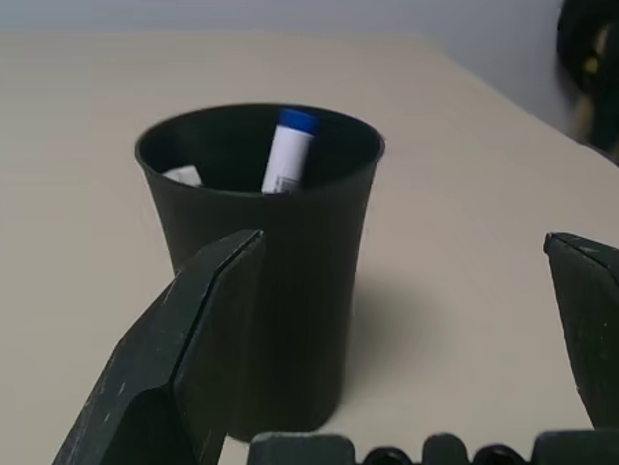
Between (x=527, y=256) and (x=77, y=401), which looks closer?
(x=77, y=401)

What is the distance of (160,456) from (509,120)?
1.940ft

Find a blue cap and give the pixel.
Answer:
(297, 121)

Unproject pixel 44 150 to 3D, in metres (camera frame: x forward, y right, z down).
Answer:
(0.487, -0.230, -0.072)

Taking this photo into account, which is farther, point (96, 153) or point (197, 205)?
point (96, 153)

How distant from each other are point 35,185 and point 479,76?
146.6 centimetres

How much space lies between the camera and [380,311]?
0.298 meters

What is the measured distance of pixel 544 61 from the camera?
162.2 cm

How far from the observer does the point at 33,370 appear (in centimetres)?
26.0

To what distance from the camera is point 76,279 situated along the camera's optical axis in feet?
1.052

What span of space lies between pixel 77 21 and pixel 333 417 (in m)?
1.421

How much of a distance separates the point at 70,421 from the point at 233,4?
1359mm

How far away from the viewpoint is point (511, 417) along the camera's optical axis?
23.4cm

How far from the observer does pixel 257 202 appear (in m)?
0.166

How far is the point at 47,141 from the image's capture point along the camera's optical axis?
1.661ft

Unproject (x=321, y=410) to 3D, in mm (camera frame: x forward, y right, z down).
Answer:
(237, 5, 76)

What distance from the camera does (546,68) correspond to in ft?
5.372

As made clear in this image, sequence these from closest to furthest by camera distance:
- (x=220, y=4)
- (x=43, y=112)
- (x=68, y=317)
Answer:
1. (x=68, y=317)
2. (x=43, y=112)
3. (x=220, y=4)

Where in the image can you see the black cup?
(266, 262)
